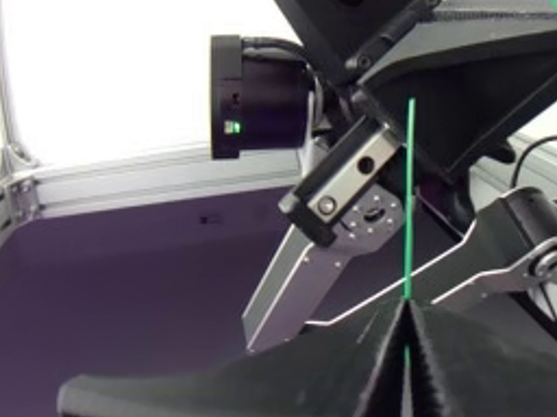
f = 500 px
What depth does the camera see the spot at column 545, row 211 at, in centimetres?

Close to 37.9 centimetres.

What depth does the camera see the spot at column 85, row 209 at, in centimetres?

Close to 72.2 centimetres.

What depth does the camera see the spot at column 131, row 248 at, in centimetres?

Close to 297.5 centimetres.

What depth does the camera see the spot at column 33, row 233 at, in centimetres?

Close to 290.2 centimetres.

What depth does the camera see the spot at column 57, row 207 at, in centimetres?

Close to 72.1 centimetres.

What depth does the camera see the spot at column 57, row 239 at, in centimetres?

Close to 294.1 centimetres.

